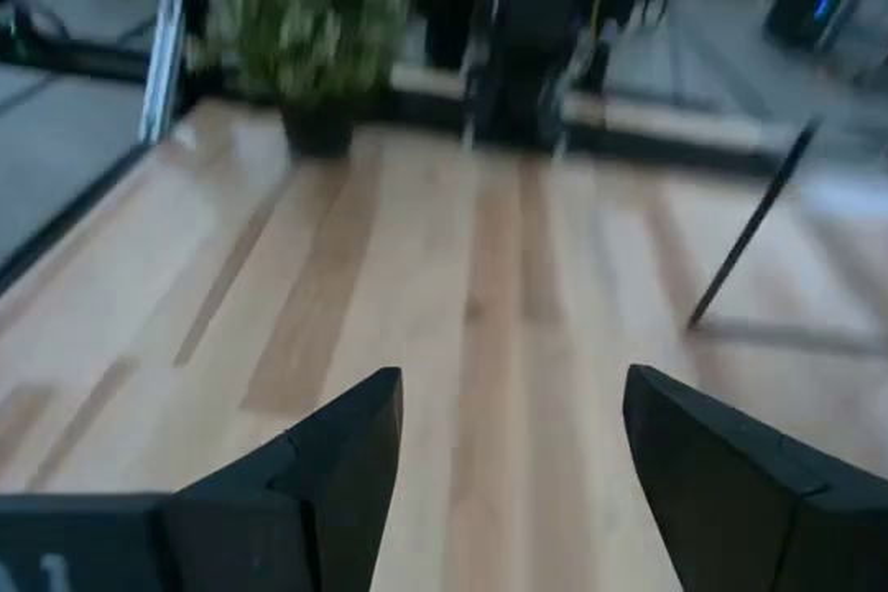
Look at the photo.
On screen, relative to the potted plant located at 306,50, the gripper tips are lower.
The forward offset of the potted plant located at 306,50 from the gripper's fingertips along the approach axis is 37.1 centimeters.
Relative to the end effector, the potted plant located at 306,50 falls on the left.
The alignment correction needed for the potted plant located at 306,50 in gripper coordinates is 13.9 centimeters left and 9.2 centimeters up.
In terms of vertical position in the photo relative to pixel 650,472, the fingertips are further up.
